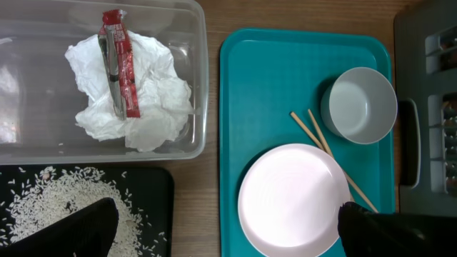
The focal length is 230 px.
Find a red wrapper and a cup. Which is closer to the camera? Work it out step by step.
Red wrapper: at (113, 16), depth ≈ 25.2 cm
Cup: at (359, 107), depth ≈ 40.4 cm
Compare the depths: 25.2 < 40.4
Closer: red wrapper
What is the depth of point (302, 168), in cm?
38.1
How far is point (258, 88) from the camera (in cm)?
38.1
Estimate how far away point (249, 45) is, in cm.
38.2
